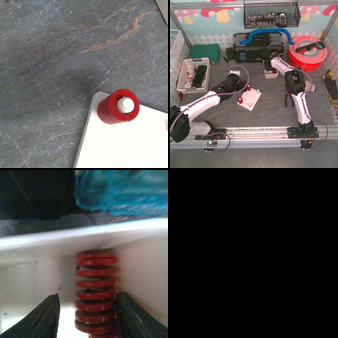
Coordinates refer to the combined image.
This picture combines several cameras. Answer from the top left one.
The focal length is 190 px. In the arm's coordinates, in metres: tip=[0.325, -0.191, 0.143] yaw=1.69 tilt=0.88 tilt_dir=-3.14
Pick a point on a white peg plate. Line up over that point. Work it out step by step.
White peg plate: pixel (137, 153)
Going straight down, the gripper lands at: (69, 139)
Offset right in the picture ≈ 0.077 m
Offset up in the picture ≈ -0.013 m
Picture right, in the arm's axes = (cos(yaw), sin(yaw)) = (cos(1.69), sin(1.69)) = (-0.119, 0.993)
Picture up, in the arm's axes = (-sin(yaw), cos(yaw)) = (-0.993, -0.119)
Move = offset right × picture right + offset up × picture up = 0.077 × (-0.119, 0.993) + (-0.013) × (-0.993, -0.119) = (0.004, 0.078) m
Goal = tip + move = (0.325, -0.191) + (0.004, 0.078) = (0.329, -0.113) m
Length of the move = √(0.004² + 0.078²) = 0.078 m
Lined up already (within 0.02 m)? 0.078 ≥ 0.02, so no
